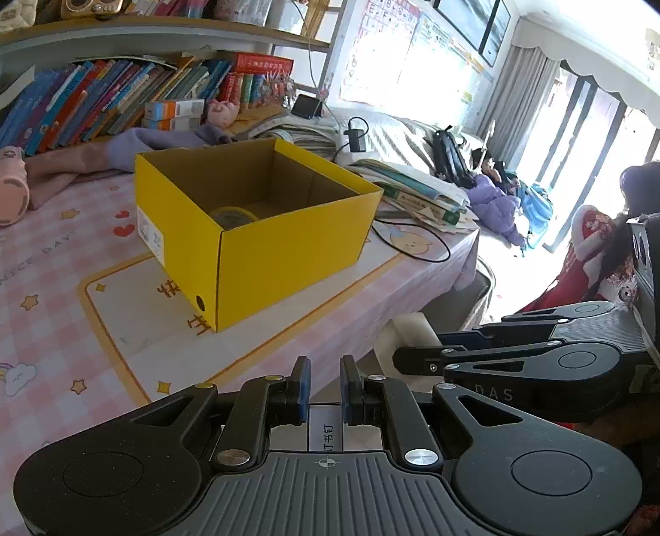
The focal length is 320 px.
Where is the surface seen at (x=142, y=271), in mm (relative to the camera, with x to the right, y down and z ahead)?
(-225, 2, 338)

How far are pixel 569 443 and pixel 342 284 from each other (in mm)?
373

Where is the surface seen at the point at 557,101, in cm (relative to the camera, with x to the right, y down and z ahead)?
(269.0, -203.0, 272.1)

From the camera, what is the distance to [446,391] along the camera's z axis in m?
0.084

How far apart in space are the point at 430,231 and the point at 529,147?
3474 mm

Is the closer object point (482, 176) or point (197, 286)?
point (197, 286)

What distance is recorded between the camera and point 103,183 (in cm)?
47.9

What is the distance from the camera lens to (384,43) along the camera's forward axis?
135.5 cm

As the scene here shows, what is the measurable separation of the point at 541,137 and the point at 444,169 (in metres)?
2.264

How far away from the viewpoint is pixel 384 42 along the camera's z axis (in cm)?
135.1

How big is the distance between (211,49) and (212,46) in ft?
0.263

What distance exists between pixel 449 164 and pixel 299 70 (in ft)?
4.010

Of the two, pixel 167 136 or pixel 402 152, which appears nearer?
pixel 167 136

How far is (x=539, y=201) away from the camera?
2.587m

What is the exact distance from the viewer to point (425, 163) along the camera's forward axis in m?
1.732

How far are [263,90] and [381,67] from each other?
0.990m

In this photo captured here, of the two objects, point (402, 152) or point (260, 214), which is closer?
point (260, 214)

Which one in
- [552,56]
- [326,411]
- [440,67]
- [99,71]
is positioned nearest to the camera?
[326,411]

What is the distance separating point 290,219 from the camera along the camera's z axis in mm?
289

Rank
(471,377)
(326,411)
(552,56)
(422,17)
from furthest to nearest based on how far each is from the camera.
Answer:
(552,56) > (422,17) > (471,377) > (326,411)

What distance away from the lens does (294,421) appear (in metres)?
0.092

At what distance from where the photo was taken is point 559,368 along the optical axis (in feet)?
0.341

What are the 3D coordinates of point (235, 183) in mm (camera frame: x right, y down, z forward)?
(-148, -134, 477)
